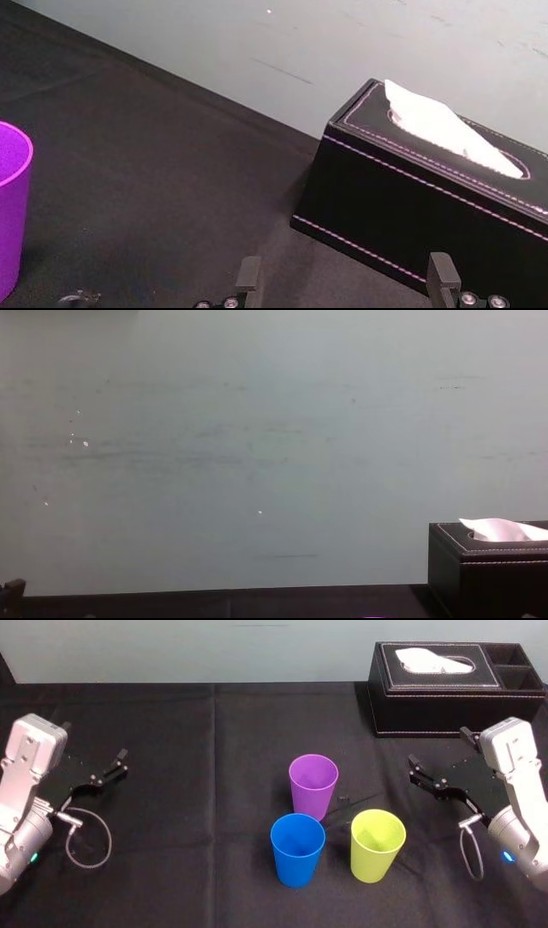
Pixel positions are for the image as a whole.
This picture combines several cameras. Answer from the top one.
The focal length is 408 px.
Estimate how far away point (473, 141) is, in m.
0.29
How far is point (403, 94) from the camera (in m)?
0.31
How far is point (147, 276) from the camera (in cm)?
24.0
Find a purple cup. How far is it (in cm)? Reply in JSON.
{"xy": [1, 201], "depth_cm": 16.4}
